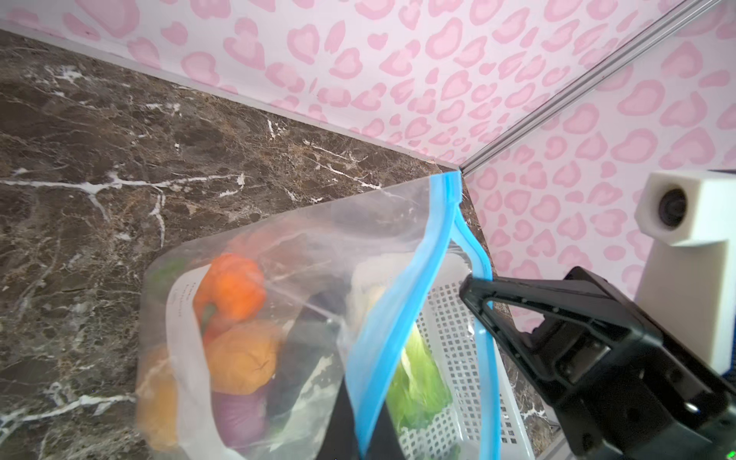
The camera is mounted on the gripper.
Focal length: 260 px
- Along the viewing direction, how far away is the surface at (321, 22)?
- Its depth is about 16.8 inches.
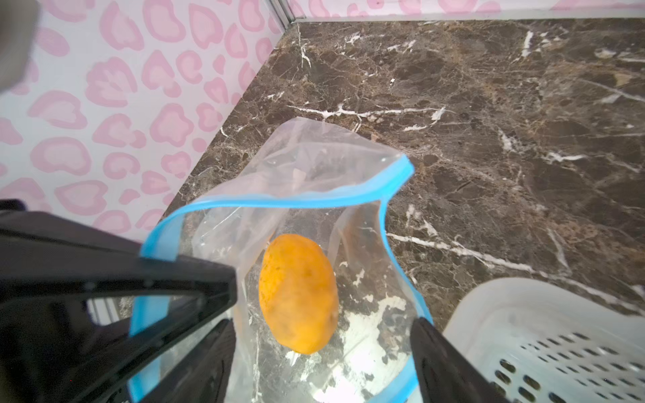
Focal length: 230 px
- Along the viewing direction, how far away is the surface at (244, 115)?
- Its depth is about 19.5 inches.
